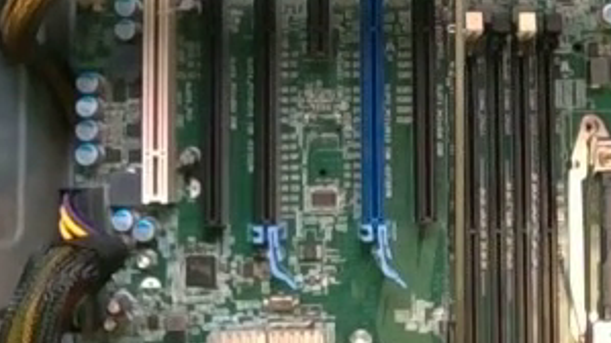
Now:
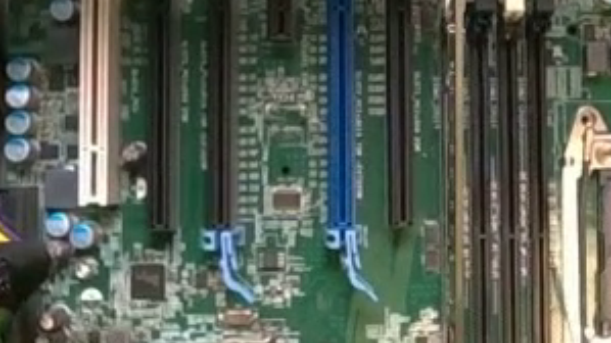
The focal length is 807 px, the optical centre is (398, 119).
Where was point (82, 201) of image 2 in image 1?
[145, 199]
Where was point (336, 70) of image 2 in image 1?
[368, 83]
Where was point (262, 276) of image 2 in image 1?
[302, 266]
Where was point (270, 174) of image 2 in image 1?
[309, 176]
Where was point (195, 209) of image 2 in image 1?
[243, 206]
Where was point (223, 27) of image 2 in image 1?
[268, 45]
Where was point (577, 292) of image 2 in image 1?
[582, 281]
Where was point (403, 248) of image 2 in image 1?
[428, 241]
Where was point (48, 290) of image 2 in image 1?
[113, 279]
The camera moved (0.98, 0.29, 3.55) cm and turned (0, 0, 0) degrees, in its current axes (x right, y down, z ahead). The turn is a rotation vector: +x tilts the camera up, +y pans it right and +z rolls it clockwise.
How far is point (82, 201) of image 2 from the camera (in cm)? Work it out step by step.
Same point in image 1: (145, 199)
Lens distortion: small
With the camera's turn undone = (145, 199) rotated by (0, 0, 0) degrees = (145, 199)
Disparity in x = 145 - 82 = 63 px
Pixels from centre = 145 - 398 = -253 px
Depth = (focal length * move right - pixels from centre * move ahead) / disparity = (807 * 0.98 - (-253) * 3.55) / 63 = (790.86 - (-898.15)) / 63 = 1689.01 / 63 = 26.8 cm
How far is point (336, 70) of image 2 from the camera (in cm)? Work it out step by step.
Same point in image 1: (368, 83)
Lens distortion: small
With the camera's turn undone = (368, 83) rotated by (0, 0, 0) degrees = (368, 83)
Disparity in x = 368 - 336 = 32 px
Pixels from centre = 368 - 398 = -30 px
Depth = (focal length * move right - pixels from centre * move ahead) / disparity = (807 * 0.98 - (-30) * 3.55) / 32 = (790.86 - (-106.5)) / 32 = 897.36 / 32 = 28.0 cm
